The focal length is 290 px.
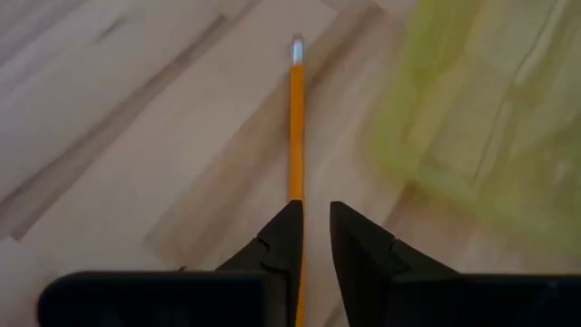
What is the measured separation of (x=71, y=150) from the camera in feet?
0.470

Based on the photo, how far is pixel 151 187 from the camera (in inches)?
5.68

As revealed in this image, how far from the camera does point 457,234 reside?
0.529 ft

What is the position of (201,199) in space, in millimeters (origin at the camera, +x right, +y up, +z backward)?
(-45, -16, -147)

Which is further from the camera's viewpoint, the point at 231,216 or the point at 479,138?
the point at 479,138

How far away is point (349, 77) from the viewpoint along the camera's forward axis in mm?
179

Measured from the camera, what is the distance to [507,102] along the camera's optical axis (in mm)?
192

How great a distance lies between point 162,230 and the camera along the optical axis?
14.0cm

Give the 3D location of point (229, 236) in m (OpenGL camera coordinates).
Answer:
(-0.031, -0.034, -0.144)

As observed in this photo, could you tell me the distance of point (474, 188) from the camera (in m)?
0.171

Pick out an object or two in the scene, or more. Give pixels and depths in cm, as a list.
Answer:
- pencil (297,128): 16.1 cm

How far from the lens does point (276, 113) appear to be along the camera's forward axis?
165mm

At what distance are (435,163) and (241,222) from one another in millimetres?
115

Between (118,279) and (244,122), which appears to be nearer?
(118,279)

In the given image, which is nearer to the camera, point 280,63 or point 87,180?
point 87,180

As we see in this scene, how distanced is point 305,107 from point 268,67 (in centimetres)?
3.3

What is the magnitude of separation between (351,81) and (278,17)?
0.061 meters

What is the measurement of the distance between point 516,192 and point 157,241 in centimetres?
20.2
